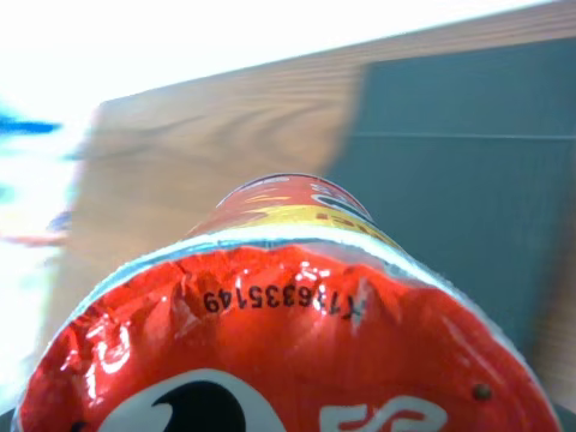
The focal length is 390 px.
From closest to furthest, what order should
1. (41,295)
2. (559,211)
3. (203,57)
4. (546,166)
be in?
(559,211), (546,166), (203,57), (41,295)

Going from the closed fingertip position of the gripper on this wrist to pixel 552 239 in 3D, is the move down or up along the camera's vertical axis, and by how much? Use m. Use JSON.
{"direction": "up", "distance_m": 0.020}

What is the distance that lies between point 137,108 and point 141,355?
2.521ft

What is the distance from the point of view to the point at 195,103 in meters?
0.607

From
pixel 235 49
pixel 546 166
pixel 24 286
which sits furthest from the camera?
pixel 24 286

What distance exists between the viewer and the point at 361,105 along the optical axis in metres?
0.398

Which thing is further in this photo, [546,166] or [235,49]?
[235,49]

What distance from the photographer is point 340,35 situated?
434 millimetres

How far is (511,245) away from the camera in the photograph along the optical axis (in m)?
0.248

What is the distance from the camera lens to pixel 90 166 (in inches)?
33.03

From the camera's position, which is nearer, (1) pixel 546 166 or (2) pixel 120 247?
(1) pixel 546 166

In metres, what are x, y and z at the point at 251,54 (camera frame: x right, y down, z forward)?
(-0.050, -0.220, 0.527)

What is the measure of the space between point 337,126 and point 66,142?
3.159 ft

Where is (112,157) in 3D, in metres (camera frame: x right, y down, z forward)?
(-0.353, -0.117, 0.772)

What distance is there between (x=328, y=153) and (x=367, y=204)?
105 mm

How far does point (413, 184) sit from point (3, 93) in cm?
110.1

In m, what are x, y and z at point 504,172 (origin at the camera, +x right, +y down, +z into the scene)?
(0.157, -0.032, 0.284)

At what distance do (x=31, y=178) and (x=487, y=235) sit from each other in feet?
3.790

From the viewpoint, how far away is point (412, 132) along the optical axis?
354 millimetres

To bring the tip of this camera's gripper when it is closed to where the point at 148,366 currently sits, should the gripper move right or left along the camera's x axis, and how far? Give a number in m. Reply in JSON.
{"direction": "left", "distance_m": 0.018}

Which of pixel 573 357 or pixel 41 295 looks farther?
pixel 41 295

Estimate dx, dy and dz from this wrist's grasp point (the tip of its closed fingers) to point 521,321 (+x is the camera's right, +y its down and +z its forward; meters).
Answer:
(0.132, 0.024, 0.124)

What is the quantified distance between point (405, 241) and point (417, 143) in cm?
10.4

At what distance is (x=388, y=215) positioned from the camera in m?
0.314

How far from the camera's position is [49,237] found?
3.607ft

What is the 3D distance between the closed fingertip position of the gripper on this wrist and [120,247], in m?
0.651

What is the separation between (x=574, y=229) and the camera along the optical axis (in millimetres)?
264
